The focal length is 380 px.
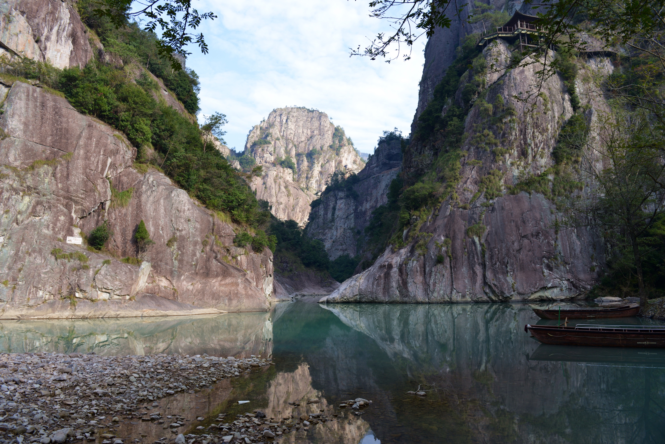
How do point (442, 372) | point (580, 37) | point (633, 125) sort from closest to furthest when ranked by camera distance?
point (580, 37) < point (442, 372) < point (633, 125)

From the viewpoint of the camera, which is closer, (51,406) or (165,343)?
(51,406)

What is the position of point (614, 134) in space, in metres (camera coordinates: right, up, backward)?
(20.61, 6.42, -27.72)

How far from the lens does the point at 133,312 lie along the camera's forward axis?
22.0 meters

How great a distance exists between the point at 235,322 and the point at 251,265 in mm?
10323

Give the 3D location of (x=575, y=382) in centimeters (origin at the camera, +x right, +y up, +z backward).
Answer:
(569, -376, -889)

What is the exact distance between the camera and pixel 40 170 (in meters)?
22.0

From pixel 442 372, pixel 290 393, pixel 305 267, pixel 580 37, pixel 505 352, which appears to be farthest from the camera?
pixel 305 267

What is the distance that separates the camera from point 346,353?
12.7 m

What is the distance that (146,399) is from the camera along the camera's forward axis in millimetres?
7262

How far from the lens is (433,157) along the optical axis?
4712 cm

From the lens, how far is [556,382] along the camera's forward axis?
28.9 feet

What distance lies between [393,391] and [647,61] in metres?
13.2

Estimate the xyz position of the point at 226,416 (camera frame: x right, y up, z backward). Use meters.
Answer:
(-1.80, -3.33, -6.49)

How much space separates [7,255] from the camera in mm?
19812

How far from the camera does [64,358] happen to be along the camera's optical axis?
10.2 metres

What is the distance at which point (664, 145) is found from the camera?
9688 mm

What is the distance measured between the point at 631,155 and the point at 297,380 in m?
13.7

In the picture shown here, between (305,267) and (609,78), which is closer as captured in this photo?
(609,78)

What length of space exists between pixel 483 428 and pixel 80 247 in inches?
943

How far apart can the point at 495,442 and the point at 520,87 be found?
41737 millimetres

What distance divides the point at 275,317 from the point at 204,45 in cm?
2126

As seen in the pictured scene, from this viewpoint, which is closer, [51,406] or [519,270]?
[51,406]
